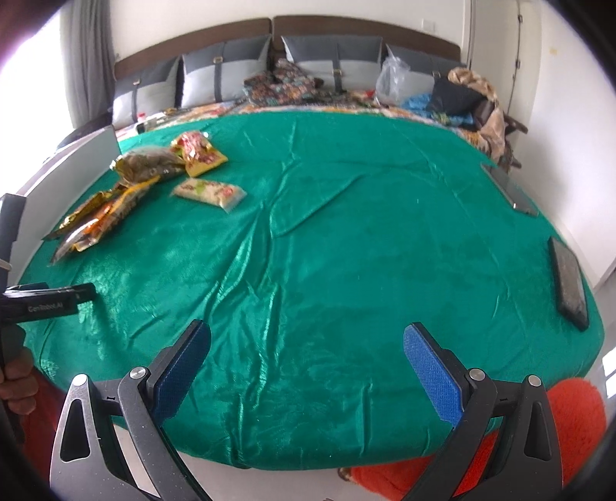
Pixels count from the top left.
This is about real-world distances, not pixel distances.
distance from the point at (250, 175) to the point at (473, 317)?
About 31.5 cm.
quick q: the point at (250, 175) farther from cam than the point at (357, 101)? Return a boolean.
False
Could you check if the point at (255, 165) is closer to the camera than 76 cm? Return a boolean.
True
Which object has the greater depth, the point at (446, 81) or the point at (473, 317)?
The point at (446, 81).
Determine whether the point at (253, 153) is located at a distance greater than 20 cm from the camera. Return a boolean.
True
